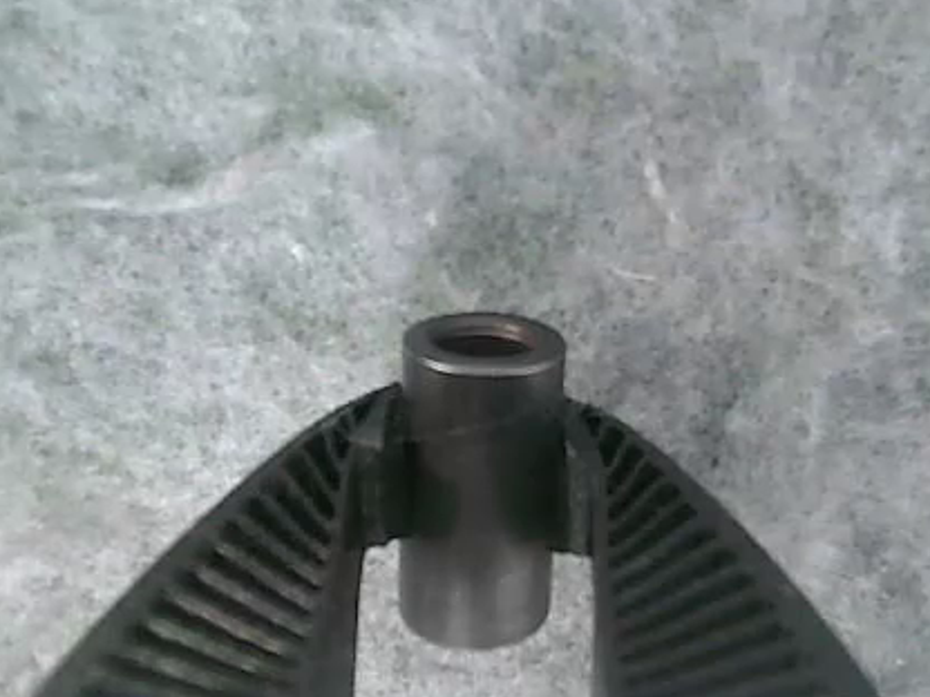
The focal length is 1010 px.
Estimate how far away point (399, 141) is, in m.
0.128
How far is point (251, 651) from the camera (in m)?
0.084
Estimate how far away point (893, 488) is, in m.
0.133
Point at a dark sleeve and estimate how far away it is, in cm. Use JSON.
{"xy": [479, 385], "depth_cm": 10.8}
